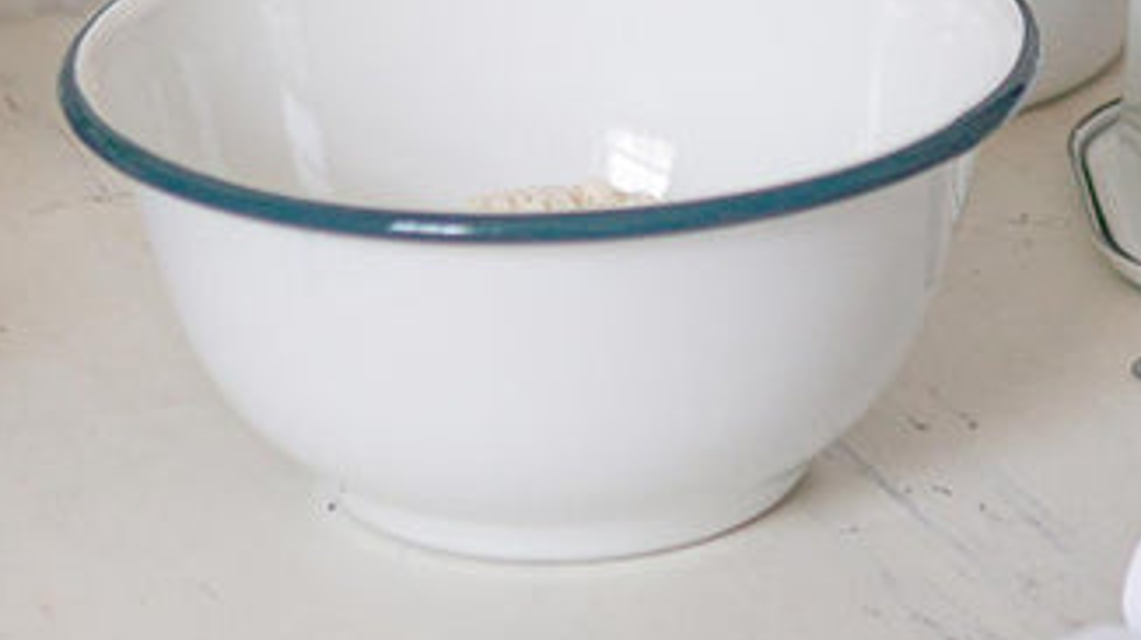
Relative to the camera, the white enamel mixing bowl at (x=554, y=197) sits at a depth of 114.9 cm.
